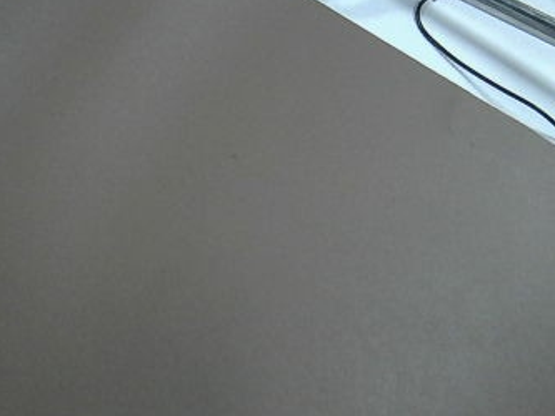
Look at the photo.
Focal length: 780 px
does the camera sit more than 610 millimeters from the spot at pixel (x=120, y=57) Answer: Nope
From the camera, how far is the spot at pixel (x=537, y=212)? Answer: 36.5 centimeters
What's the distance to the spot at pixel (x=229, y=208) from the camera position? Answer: 29.9 centimeters
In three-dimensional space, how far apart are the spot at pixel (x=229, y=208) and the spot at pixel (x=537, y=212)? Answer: 15.5 centimeters
